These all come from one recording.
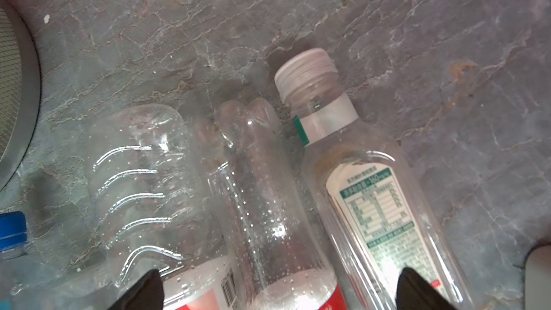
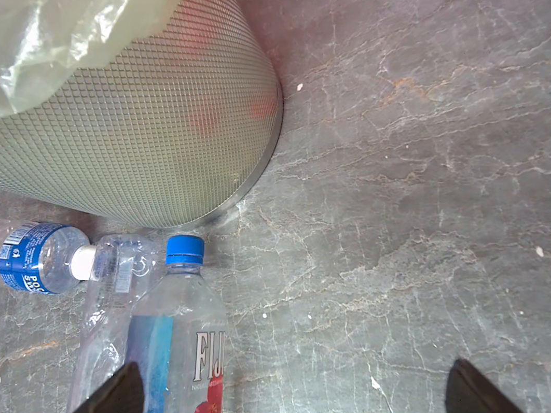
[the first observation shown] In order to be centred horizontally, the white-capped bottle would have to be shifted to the left.
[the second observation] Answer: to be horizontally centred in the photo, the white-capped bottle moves right.
